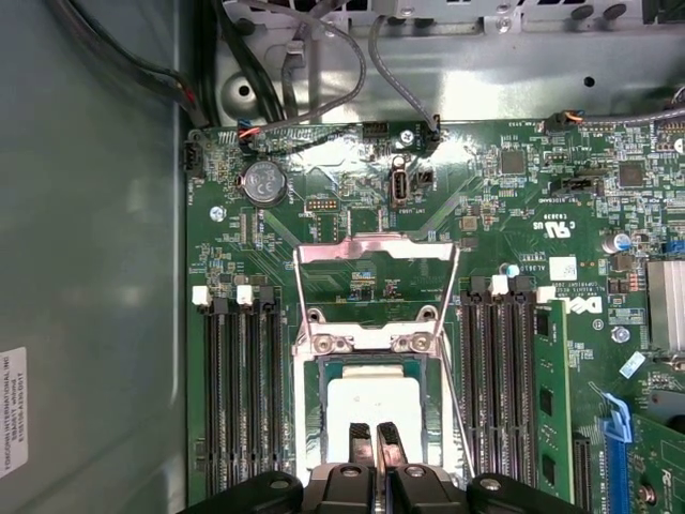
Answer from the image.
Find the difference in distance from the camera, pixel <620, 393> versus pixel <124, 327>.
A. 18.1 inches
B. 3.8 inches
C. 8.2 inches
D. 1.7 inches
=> D
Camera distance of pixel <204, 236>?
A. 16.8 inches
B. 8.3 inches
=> B
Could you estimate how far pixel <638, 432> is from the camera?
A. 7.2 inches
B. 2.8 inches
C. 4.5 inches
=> A
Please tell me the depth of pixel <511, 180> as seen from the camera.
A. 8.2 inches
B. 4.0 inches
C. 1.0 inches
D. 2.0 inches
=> A
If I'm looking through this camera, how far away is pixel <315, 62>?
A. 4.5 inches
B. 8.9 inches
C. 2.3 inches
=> B
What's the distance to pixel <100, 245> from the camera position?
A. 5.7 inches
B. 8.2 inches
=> A
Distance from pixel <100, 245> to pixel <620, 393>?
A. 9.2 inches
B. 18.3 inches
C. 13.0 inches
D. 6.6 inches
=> A
